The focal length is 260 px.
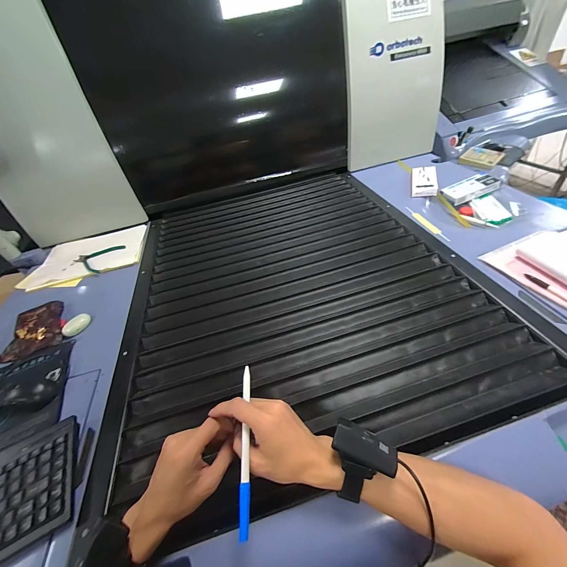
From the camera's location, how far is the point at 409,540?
309 millimetres

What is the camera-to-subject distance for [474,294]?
0.536m

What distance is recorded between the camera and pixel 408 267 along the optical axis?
63.8 centimetres

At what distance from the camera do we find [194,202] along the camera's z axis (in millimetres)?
1021

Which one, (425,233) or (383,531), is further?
(425,233)

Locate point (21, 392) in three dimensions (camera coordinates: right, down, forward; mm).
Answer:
(-476, 199, 476)

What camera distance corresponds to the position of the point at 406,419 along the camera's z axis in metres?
0.402

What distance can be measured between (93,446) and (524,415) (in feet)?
2.130

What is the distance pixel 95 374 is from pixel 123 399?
9.6 cm

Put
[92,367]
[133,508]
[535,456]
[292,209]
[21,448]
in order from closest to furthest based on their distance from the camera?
1. [133,508]
2. [535,456]
3. [21,448]
4. [92,367]
5. [292,209]

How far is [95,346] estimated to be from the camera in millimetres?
562

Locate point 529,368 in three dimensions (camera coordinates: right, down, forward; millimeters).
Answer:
(403, 139, 428)

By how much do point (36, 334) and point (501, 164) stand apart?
189.3 centimetres

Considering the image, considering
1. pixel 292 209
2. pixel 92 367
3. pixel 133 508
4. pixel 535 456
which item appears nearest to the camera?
pixel 133 508

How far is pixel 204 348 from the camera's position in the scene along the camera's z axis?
530 mm

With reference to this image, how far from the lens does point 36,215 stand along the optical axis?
95.9cm

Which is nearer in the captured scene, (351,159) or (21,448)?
(21,448)

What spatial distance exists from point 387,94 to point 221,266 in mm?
849

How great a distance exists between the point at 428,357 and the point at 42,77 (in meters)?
1.426

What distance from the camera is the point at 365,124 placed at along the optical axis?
957 mm

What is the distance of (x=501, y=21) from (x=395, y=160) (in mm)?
1717

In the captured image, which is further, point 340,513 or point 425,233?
point 425,233

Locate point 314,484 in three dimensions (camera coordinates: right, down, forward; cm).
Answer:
(3.6, 23.3, 30.3)
